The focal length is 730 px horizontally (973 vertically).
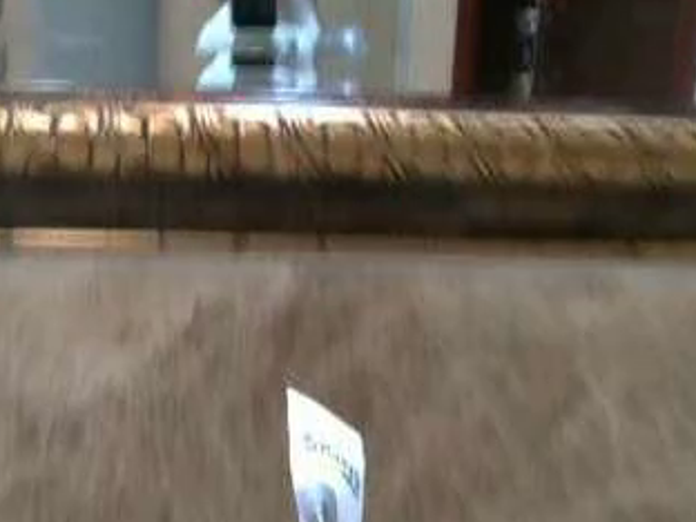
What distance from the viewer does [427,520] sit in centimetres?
37.8

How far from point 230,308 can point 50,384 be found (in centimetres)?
9.2

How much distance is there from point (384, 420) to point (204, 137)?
13.8 cm

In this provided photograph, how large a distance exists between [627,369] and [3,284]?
1.009ft

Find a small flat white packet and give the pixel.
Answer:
[326,451]

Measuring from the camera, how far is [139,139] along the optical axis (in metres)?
0.31

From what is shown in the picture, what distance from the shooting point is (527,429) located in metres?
0.38

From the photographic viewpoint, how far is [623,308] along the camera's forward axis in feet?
1.22

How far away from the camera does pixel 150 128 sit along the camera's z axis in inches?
12.20

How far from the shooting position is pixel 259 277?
342 mm

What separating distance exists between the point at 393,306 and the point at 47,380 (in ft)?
0.55

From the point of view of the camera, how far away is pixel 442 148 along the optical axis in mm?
328

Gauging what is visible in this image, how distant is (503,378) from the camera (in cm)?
36.8

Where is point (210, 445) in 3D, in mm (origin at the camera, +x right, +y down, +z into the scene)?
(-69, 69, 353)

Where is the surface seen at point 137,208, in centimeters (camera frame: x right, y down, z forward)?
(-9.6, -1.8, 32.4)
